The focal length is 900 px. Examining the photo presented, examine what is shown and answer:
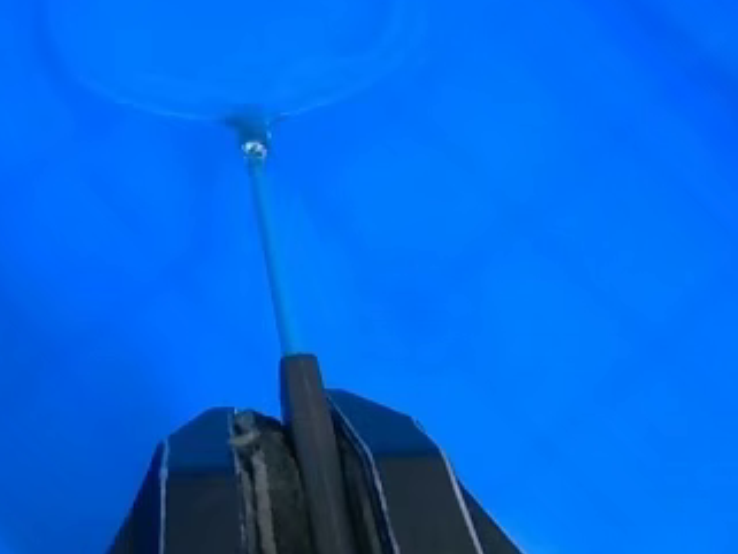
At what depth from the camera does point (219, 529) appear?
6.6cm

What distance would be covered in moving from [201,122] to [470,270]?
2.32 inches

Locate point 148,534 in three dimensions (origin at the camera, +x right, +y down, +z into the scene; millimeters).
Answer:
(-17, 20, 66)

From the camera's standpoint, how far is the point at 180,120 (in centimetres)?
17.4

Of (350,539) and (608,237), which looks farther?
(608,237)

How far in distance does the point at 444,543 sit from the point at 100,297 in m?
0.11

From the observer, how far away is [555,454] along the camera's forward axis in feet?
0.55

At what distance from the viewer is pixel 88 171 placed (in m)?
0.17

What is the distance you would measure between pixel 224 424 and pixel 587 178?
132 mm

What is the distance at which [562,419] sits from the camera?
17.0 centimetres

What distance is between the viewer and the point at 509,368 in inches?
6.77

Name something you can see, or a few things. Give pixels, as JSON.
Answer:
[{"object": "net", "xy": [219, 17]}]

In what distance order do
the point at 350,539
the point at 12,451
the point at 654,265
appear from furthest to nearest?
the point at 654,265
the point at 12,451
the point at 350,539

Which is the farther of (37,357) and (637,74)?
(637,74)

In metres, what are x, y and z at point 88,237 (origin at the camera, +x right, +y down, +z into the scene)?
(-0.051, -0.007, 0.161)

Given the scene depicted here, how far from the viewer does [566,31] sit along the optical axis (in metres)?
0.21

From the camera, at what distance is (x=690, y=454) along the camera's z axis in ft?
0.57
